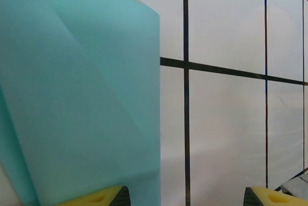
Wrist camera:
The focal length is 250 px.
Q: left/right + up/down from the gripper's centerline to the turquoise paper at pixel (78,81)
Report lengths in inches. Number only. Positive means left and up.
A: 1.5, 1.6
